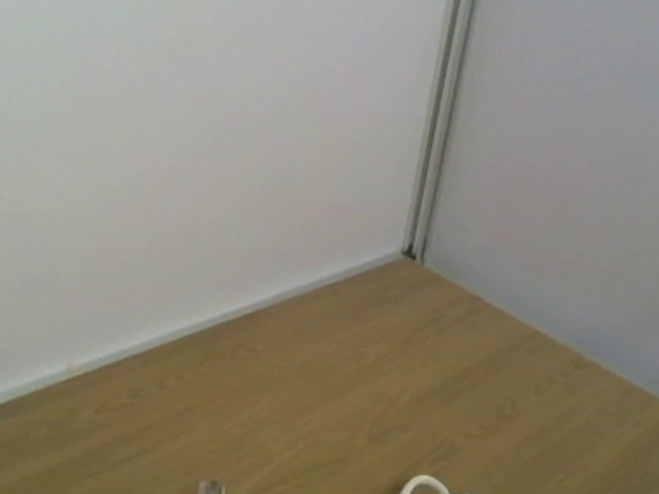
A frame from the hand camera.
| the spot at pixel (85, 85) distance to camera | 23.1 in |
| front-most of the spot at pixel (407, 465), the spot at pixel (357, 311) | the spot at pixel (407, 465) |
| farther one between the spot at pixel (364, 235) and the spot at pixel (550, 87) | the spot at pixel (364, 235) |
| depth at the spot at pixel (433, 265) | 40.2 in |
